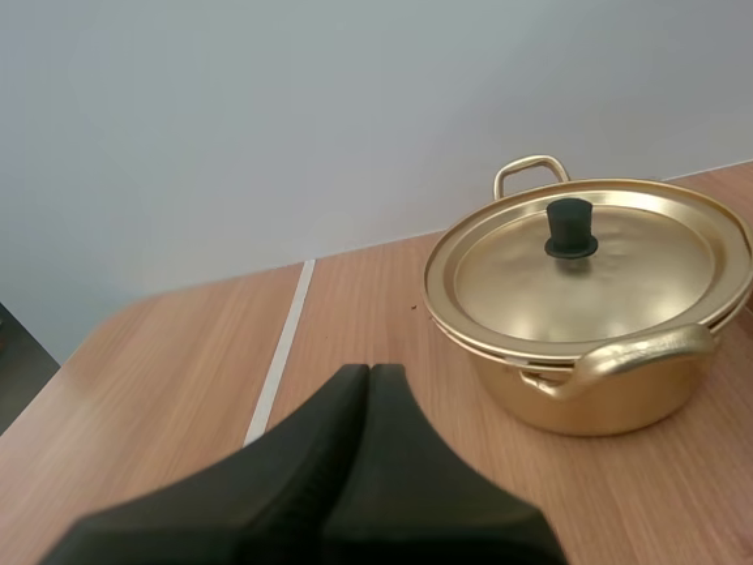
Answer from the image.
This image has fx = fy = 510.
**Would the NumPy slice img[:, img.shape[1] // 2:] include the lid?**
yes

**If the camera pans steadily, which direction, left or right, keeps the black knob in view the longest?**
right

